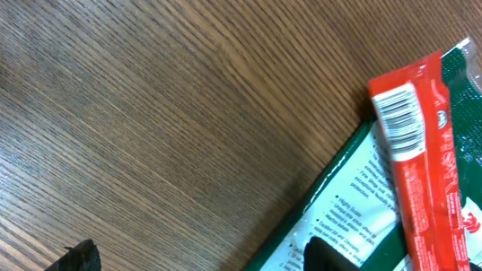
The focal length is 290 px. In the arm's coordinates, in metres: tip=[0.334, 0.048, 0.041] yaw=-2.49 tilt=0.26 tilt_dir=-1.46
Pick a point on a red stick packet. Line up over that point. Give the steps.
Red stick packet: pixel (408, 91)
Spot straight below the gripper: (192, 193)
Offset right in the picture ~ 0.091 m
Offset up in the picture ~ 0.052 m
Picture right, in the arm's axes = (cos(yaw), sin(yaw)) = (cos(-2.49), sin(-2.49)) = (-0.795, -0.606)
Picture up, in the arm's axes = (-sin(yaw), cos(yaw)) = (0.606, -0.795)
Move = offset right * picture right + offset up * picture up = 0.091 * (-0.795, -0.606) + 0.052 * (0.606, -0.795) = (-0.041, -0.096) m
Goal = tip + move = (0.334, 0.048) + (-0.041, -0.096) = (0.293, -0.048) m
Distance to move = sqrt((-0.041)**2 + (-0.096)**2) = 0.104 m
Already lined up (within 0.02 m)? 0.104 >= 0.02, so no
